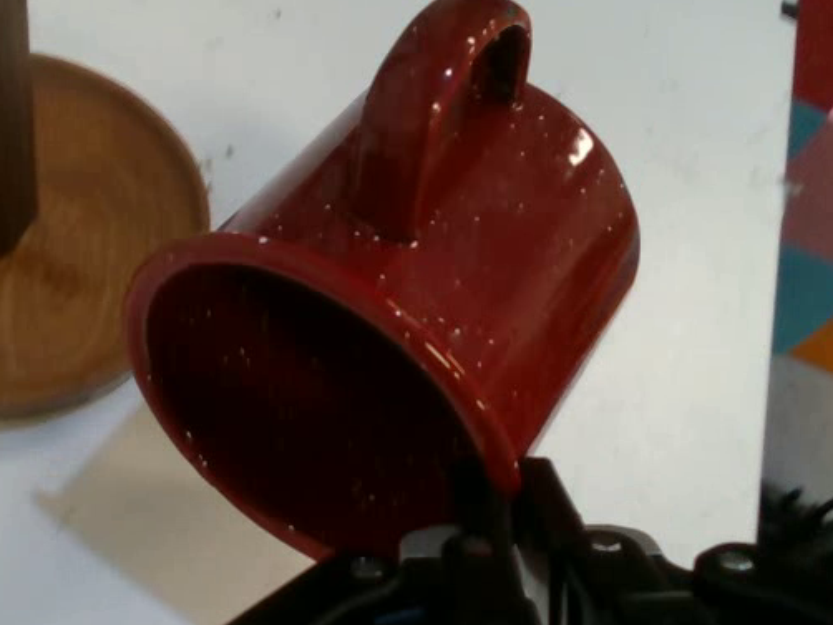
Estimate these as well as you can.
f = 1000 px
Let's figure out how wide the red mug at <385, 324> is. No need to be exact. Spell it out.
seven centimetres

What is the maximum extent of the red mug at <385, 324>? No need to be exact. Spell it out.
eleven centimetres

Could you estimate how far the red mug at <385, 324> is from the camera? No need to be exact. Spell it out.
sixteen centimetres

